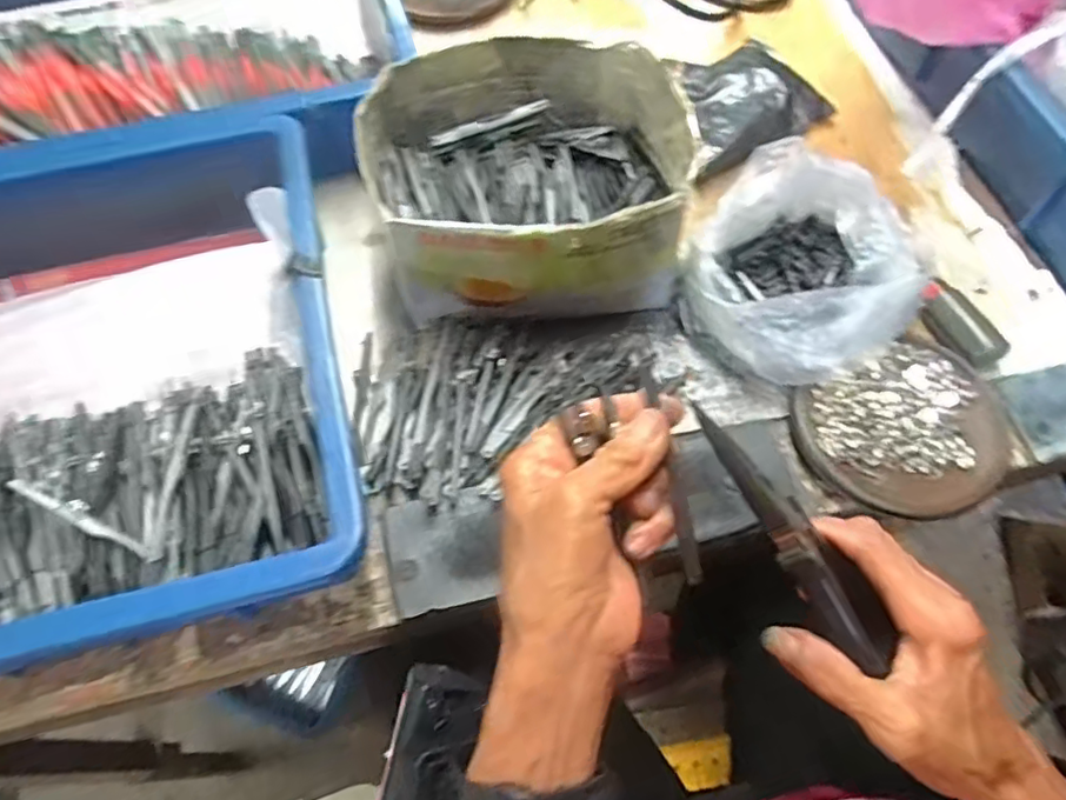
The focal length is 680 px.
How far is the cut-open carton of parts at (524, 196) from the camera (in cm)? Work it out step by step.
Opposite edges: (355, 156), (696, 156)
Real span across the view ≈ 20.7 cm
Span in pixels = 696 - 355 = 341 px
Distance = focal length * real span / span in pixels = 680 * 20.7 / 341 = 41.3 cm
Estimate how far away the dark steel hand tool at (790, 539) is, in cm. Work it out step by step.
Opposite edges: (696, 403), (879, 677)
Real span across the view ≈ 13.4 cm
Span in pixels = sqrt((879 - 696)^2 + (677 - 403)^2) = 329 px
Distance = focal length * real span / span in pixels = 680 * 13.4 / 329 = 27.7 cm
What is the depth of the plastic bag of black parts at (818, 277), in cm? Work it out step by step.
Opposite edges: (866, 171), (741, 373)
Real span across the view ≈ 13.7 cm
Span in pixels = sqrt((866 - 741)^2 + (373 - 171)^2) = 238 px
Distance = focal length * real span / span in pixels = 680 * 13.7 / 238 = 39.1 cm
